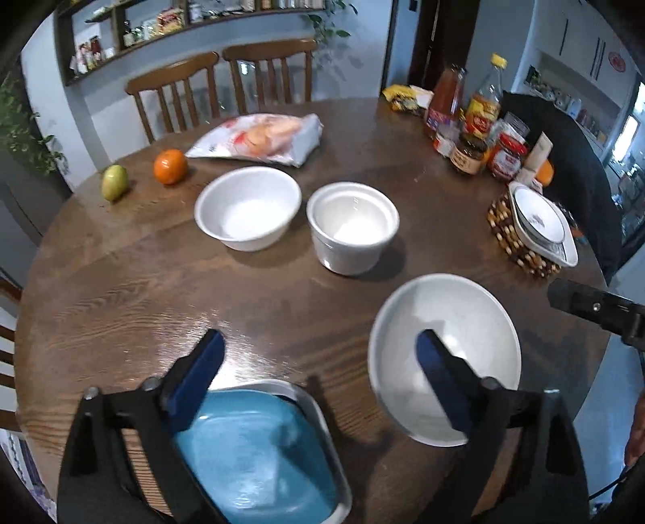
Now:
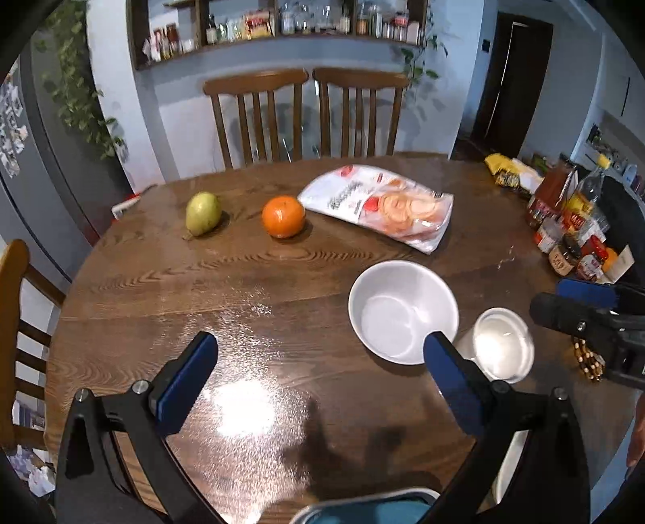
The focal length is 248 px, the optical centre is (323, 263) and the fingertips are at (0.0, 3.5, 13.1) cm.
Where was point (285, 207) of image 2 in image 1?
[168, 157]
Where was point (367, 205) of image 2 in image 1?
[236, 140]
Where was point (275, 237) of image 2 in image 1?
[166, 185]
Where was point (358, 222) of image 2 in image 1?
[232, 155]
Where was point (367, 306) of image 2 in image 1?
[225, 212]
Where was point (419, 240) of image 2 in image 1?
[280, 154]
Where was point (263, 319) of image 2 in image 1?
[150, 245]
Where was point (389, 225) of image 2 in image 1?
[253, 150]
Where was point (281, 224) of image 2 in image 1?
[166, 171]
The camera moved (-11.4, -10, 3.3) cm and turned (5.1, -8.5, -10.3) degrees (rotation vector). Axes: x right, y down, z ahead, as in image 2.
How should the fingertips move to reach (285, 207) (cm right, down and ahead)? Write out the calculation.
Same point in image 1: (168, 157)
Lens distortion: too large to triangulate
Depth by eye: about 32.1 cm
Right of the camera: about -5.1 cm
Down from the camera: about -7.4 cm
From the fingertips = (right, down, depth) - fingertips = (-5.1, -7.4, 32.1) - (0.0, 3.5, 13.1) = (-5.1, -10.9, 19.0) cm
If I closed now, would that point be between the fingertips? no
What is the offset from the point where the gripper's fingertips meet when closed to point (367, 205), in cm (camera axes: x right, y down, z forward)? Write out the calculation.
Same point in image 1: (236, 140)
Lens distortion: too large to triangulate
Depth by eye: about 34.1 cm
Right of the camera: about 6.3 cm
Down from the camera: about -8.1 cm
From the fingertips = (right, down, depth) - fingertips = (6.3, -8.1, 34.1) - (0.0, 3.5, 13.1) = (6.3, -11.6, 21.0) cm
If I closed now, would that point be between the fingertips? no
